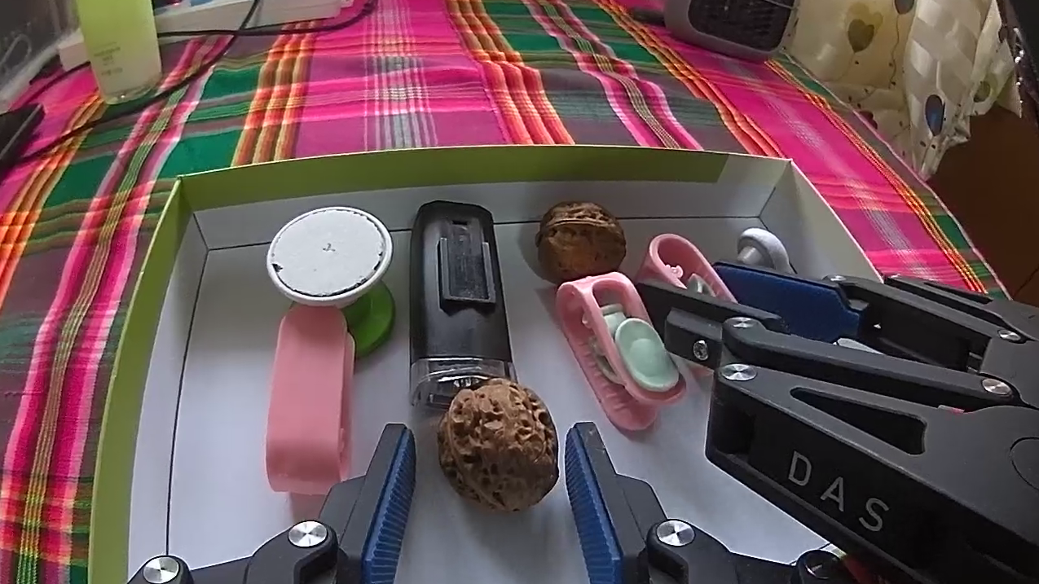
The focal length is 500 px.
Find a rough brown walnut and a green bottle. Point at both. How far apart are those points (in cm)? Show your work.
Rough brown walnut: pixel (495, 431), depth ≈ 10.6 cm
Green bottle: pixel (115, 11), depth ≈ 19.4 cm
Difference across the image ≈ 29.9 cm
Depth difference = 19.4 - 10.6 = 8.8 cm
Total distance = √(difference across the image² + depth difference²) = √(29.9² + 8.8²) = 31.2 cm
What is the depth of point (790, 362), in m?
0.086
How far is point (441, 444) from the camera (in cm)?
11.6
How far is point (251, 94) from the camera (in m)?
0.238
